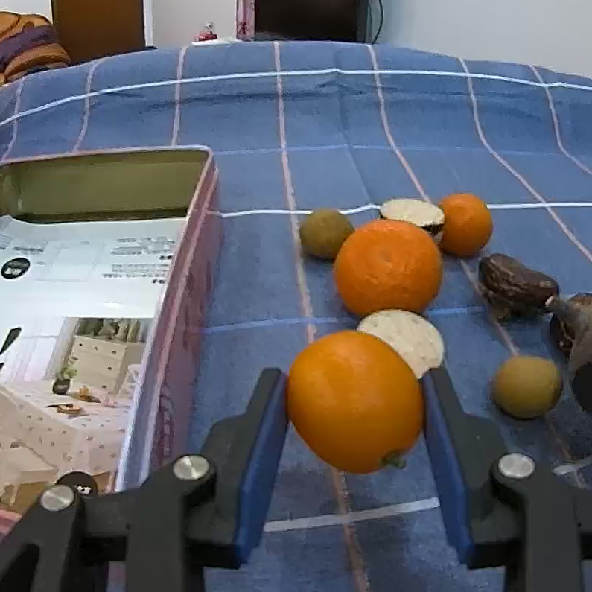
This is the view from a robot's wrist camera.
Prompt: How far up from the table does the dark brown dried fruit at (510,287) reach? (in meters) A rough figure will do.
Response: 0.02

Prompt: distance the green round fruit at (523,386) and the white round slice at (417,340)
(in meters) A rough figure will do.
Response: 0.04

